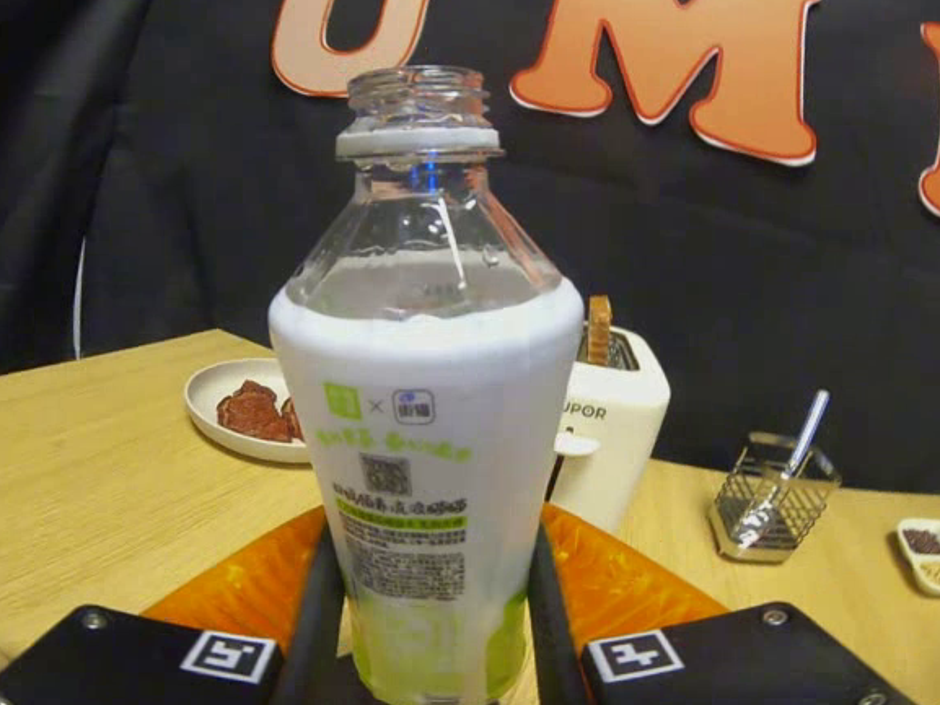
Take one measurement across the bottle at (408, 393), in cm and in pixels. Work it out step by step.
Actual size: about 5.0 cm
Endpoints: (299, 422), (575, 351)
Size in the image = sqrt((575 - 299)^2 + (422 - 351)^2) = 285 px
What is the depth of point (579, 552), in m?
0.111
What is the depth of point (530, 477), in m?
0.095
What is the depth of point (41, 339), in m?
0.819
